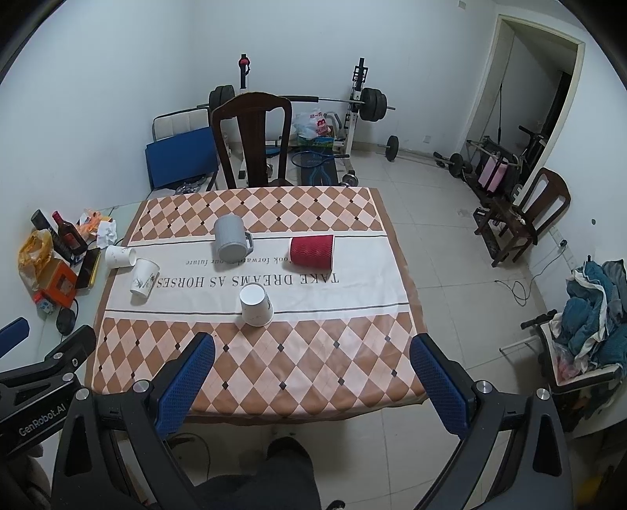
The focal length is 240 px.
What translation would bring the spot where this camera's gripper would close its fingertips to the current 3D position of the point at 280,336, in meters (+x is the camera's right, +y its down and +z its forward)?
(-0.066, 0.110, 0.364)

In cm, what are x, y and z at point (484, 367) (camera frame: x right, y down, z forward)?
(104.8, 60.9, 109.5)

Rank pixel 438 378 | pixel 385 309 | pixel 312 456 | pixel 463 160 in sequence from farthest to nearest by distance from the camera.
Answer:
pixel 463 160
pixel 312 456
pixel 385 309
pixel 438 378

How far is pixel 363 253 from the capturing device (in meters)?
0.637

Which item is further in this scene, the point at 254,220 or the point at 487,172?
the point at 487,172

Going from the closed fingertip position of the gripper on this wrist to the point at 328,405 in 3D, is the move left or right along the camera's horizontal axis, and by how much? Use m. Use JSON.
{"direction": "right", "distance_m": 0.032}

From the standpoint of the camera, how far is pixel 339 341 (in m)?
0.494

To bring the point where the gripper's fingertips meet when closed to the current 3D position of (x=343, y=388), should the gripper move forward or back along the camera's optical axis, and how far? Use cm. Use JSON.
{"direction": "forward", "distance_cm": 30.6}

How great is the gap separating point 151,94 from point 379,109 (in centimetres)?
167.6

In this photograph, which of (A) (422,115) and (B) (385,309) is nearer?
(B) (385,309)

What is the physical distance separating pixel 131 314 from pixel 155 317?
79mm

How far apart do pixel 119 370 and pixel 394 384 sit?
62.5 cm

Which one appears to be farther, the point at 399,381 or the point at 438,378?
the point at 399,381

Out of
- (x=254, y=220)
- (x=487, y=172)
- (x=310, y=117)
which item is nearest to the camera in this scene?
(x=254, y=220)

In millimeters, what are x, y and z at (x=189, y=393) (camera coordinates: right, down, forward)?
(-52, 54, 84)

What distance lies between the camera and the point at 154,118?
41.84 inches

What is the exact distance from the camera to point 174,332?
471 millimetres

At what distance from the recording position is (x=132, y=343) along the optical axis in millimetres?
438

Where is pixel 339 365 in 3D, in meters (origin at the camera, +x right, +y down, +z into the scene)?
(0.059, 0.202, 0.463)

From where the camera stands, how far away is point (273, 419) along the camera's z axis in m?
0.412

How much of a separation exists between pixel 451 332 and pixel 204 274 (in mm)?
1340

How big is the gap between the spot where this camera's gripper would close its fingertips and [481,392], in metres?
0.090

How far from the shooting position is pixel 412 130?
7.191ft

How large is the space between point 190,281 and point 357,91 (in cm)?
198.0

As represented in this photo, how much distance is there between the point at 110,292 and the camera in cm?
50.4

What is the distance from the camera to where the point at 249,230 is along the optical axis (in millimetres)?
659

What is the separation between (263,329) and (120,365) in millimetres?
373
